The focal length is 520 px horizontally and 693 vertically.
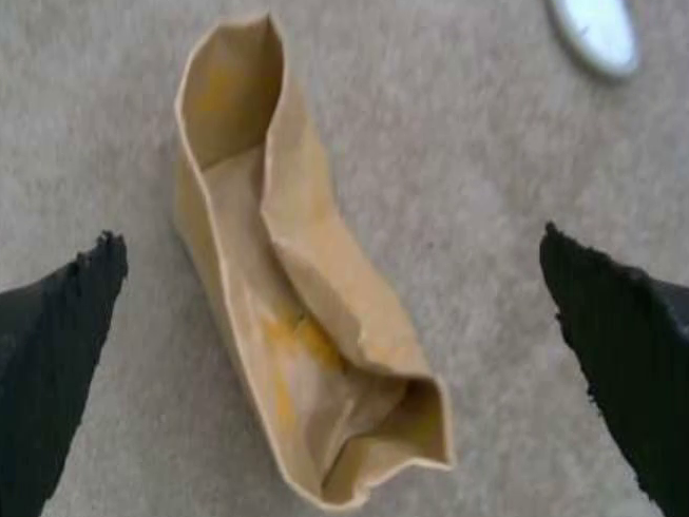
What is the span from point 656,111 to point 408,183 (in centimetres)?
28.4

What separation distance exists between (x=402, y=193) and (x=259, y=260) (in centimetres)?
11.2

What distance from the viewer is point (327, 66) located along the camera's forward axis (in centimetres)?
34.4

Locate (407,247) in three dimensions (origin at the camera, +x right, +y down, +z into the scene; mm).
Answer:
(39, -5, 329)

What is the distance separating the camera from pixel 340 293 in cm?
25.5

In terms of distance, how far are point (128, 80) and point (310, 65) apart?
11.7 centimetres

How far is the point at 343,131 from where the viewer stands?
33.3 centimetres

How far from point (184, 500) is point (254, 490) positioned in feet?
0.112

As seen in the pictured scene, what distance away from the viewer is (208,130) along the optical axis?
0.828 feet

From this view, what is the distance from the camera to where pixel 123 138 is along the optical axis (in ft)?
0.882

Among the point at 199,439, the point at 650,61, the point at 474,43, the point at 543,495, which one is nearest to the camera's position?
the point at 199,439

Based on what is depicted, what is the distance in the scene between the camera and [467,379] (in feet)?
1.046

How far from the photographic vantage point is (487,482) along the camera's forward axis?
30.4 cm

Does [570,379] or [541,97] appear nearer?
[570,379]

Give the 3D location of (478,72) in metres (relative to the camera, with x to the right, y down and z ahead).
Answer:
(0.101, -0.107, 0.404)

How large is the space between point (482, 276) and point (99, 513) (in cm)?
24.8

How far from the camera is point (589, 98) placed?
0.451 m

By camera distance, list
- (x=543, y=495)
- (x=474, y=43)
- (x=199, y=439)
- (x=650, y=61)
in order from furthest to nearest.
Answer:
(x=650, y=61)
(x=474, y=43)
(x=543, y=495)
(x=199, y=439)

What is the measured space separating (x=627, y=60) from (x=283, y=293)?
14.05 inches

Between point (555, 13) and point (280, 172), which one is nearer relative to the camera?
point (280, 172)

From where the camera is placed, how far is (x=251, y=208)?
0.276 meters

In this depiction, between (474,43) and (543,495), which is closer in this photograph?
(543,495)

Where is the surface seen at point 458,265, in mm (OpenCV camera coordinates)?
(72, 3, 342)
